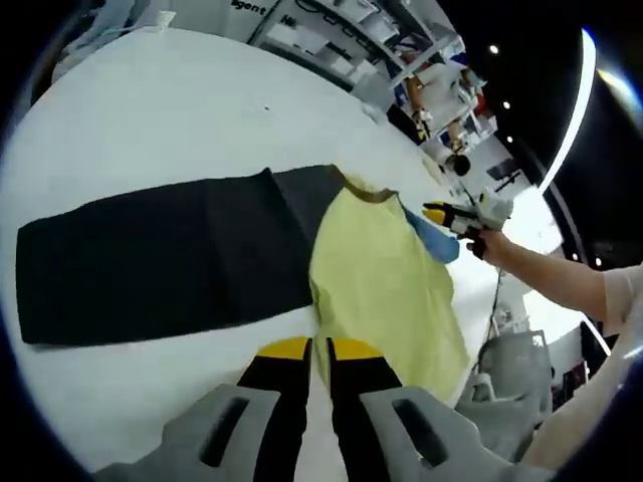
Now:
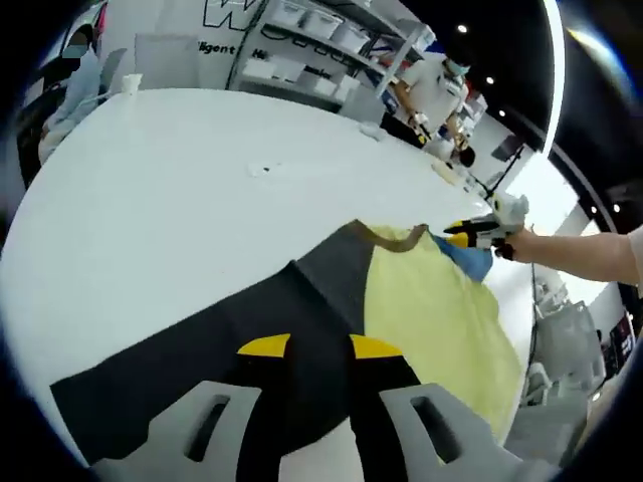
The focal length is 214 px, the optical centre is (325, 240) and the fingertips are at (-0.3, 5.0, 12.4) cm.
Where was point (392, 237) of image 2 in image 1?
[362, 187]
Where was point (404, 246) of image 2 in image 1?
[371, 198]
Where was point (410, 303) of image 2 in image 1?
[364, 242]
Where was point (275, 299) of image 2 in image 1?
[245, 193]
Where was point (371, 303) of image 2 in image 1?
[328, 226]
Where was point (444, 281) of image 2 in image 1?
[403, 244]
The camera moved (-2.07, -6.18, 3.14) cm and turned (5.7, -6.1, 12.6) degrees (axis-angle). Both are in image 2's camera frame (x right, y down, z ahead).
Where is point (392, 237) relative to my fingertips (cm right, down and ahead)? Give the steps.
Same point in image 1: (362, 187)
Lens distortion: small
Corrected for the turn = (362, 187) rotated by (-5.7, 6.1, -12.6) degrees = (374, 199)
Parallax in y = 199 - 237 = -38 px
Pixels from centre = 199 - 240 = -41 px
Depth = (focal length · move down - pixels from centre · move ahead) / parallax = (214 · (-6.18) - (-41) · 3.14) / (-38) = (-1322.52 - (-128.74)) / (-38) = -1193.78 / (-38) = 31.4 cm
Right of the camera ≈ 10.1 cm
Down from the camera ≈ -0.5 cm
From the fingertips = (right, down, depth) - fingertips = (10.1, -0.5, 31.4) - (-0.3, 5.0, 12.4) = (10.4, -5.5, 19.0) cm
Between the fingers? no
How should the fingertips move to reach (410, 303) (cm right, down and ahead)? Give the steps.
Same point in image 1: (364, 242)
Lens distortion: too large to triangulate
Depth ≈ 23.6 cm
Right of the camera ≈ 10.2 cm
Down from the camera ≈ 7.6 cm
From the fingertips = (right, down, depth) - fingertips = (10.2, 7.6, 23.6) - (-0.3, 5.0, 12.4) = (10.5, 2.6, 11.2) cm
Between the fingers? no
